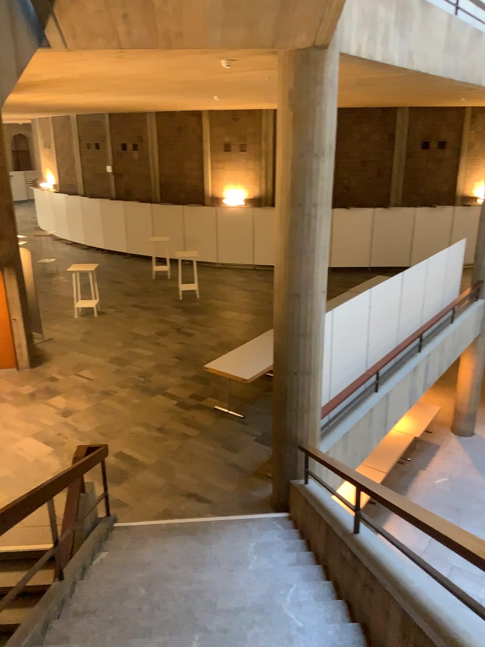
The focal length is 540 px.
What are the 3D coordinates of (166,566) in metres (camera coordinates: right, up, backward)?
(-0.59, -1.99, -4.28)

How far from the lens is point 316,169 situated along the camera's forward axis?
4.75 m

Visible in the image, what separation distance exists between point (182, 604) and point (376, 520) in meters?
1.42

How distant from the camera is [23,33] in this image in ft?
12.4

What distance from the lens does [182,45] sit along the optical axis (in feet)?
14.4

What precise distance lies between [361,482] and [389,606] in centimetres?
72

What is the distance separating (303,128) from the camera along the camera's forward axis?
15.5ft

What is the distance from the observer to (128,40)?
429 cm

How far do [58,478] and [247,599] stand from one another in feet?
4.99

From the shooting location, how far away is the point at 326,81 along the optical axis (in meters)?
4.53

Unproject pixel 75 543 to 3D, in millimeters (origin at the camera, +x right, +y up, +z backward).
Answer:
(-1400, -1917, -4543)

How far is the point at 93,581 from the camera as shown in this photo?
4035 millimetres

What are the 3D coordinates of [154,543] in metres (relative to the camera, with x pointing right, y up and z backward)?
(-0.78, -2.03, -4.82)

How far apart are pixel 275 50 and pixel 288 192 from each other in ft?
3.85

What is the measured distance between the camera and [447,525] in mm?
2174

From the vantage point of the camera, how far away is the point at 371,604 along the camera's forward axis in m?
2.96
